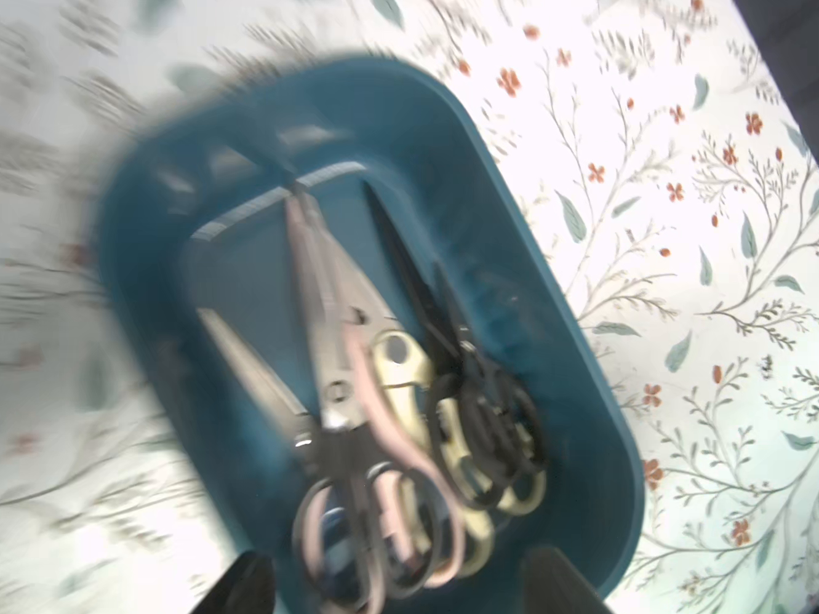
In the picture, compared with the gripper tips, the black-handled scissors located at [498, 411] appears higher.
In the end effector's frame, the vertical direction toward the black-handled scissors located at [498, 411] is down.
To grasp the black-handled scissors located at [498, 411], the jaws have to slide right.
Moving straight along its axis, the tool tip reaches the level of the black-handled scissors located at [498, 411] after 4.4 in.
